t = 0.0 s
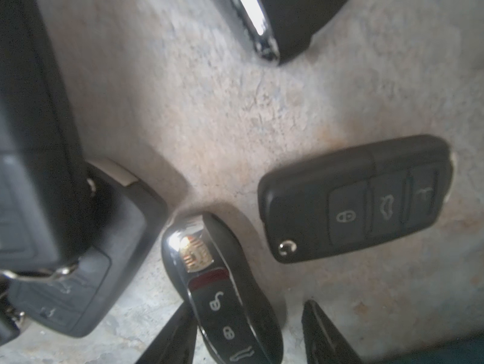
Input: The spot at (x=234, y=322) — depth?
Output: 7.8 cm
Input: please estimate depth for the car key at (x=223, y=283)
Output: 7.5 cm
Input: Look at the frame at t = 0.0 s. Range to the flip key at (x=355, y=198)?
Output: 6.6 cm
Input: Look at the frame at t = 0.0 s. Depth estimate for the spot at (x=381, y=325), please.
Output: 10.8 cm
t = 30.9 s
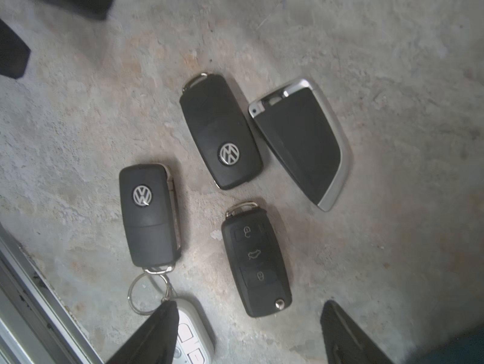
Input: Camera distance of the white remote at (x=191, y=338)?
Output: 14.7 cm
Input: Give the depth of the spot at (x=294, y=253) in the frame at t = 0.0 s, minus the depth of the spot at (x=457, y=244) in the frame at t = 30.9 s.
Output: -6.1 cm
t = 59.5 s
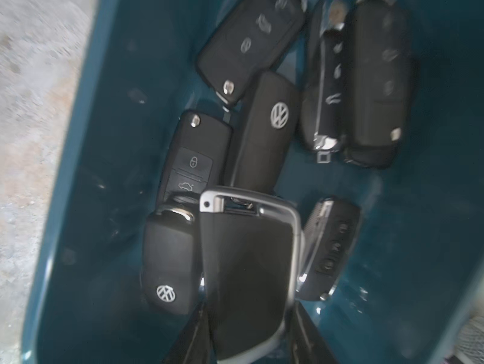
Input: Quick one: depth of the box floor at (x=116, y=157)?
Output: 8.9 cm
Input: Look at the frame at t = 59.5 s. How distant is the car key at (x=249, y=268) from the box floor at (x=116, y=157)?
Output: 7.3 cm
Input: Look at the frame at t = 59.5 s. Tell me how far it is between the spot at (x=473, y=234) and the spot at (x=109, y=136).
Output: 15.7 cm
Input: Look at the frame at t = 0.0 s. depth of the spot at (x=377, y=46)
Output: 7.2 cm
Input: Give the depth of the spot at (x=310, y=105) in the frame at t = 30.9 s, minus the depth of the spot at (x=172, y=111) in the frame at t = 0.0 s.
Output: 5.0 cm
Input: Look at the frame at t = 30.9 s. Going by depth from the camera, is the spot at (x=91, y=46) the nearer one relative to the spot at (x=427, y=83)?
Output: no
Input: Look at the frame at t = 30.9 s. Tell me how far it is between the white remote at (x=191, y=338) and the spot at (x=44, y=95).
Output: 20.0 cm
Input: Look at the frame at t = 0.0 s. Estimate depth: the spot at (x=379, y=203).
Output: 6.7 cm
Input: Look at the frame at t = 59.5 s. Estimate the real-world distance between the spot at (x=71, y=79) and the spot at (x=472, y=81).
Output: 23.0 cm
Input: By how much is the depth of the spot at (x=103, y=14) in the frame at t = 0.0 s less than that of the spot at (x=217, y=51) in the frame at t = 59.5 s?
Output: 4.7 cm
